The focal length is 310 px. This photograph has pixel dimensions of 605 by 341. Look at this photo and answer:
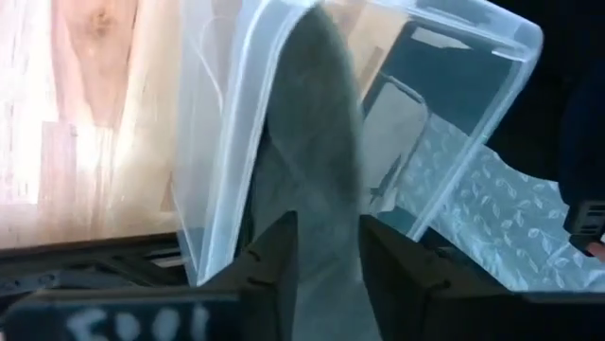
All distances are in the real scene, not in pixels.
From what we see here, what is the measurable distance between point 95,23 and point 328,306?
0.673 ft

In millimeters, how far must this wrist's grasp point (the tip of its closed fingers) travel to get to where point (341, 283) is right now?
43

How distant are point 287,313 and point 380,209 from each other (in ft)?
0.794

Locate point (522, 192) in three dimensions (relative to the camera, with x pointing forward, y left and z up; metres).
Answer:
(1.629, -1.167, -0.107)

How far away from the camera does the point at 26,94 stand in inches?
7.15

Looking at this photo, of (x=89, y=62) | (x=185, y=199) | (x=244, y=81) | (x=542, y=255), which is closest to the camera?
(x=244, y=81)

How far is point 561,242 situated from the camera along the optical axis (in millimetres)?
1531

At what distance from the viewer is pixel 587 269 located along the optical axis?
4.830 ft

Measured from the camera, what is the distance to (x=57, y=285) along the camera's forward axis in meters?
0.238

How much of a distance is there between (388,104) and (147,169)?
0.787 feet

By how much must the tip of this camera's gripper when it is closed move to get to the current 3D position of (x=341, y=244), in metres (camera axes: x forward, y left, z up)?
(0.029, -0.006, -0.013)

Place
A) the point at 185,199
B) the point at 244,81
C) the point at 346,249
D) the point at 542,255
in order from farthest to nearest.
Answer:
the point at 542,255
the point at 185,199
the point at 346,249
the point at 244,81

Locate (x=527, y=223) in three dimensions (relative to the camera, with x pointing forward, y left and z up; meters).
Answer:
(1.624, -1.189, -0.269)

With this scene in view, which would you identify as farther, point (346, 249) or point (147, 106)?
point (147, 106)

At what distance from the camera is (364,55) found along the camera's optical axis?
12.24 inches

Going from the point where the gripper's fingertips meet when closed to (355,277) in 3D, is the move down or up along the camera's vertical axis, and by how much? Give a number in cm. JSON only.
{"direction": "down", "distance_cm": 2.7}

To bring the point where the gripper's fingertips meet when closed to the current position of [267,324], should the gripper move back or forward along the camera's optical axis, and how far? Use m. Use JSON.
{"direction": "back", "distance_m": 0.057}

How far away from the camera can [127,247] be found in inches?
11.02

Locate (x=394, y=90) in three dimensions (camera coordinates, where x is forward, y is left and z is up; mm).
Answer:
(320, -94, 86)

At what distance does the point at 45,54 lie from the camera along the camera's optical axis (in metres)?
0.176

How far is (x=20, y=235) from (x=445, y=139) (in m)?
0.334

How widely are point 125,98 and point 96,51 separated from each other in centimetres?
3.4

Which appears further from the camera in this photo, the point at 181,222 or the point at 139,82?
the point at 181,222

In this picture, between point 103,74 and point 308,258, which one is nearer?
point 308,258

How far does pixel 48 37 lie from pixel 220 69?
0.103 meters

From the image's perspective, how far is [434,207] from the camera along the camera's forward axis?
0.248 m

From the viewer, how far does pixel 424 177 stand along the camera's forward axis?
25.5 centimetres
